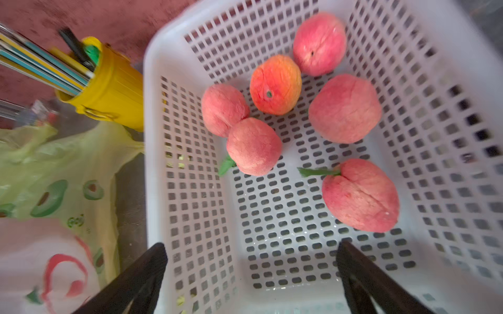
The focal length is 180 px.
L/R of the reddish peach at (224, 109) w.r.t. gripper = Left.
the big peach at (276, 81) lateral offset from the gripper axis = 3.0 cm right.
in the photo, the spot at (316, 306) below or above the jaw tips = Below.
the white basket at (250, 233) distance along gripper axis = 10.0 cm.
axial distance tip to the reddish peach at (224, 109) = 15.7 cm.
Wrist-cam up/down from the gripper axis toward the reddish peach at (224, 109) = Up.
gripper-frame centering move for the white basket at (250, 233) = 0.1 cm right; 10.2 cm down.
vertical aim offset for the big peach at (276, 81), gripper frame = 6.7 cm up.
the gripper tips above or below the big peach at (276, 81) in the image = Below.
